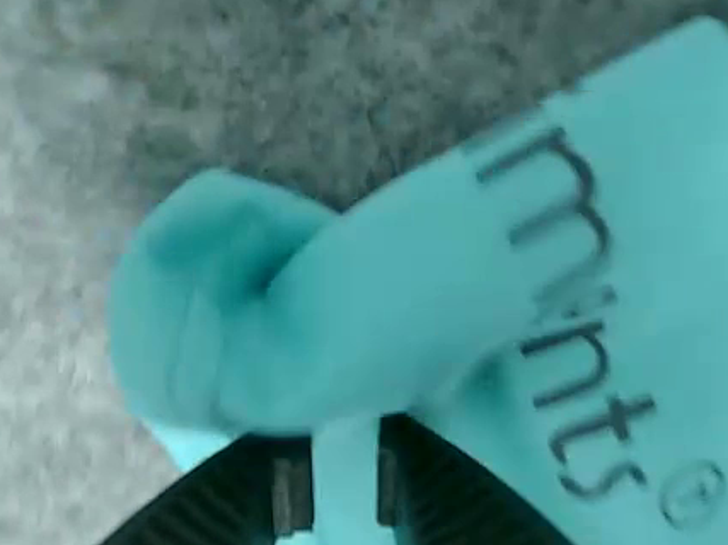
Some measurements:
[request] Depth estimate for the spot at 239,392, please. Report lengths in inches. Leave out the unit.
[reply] 5
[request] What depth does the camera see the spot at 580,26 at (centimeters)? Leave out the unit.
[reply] 11
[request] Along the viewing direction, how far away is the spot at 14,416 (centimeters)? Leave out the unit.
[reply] 13
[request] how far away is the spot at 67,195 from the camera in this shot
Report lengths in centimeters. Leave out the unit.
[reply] 12
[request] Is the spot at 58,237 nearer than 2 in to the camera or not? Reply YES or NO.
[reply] NO
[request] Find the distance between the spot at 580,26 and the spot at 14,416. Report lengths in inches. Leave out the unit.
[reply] 4
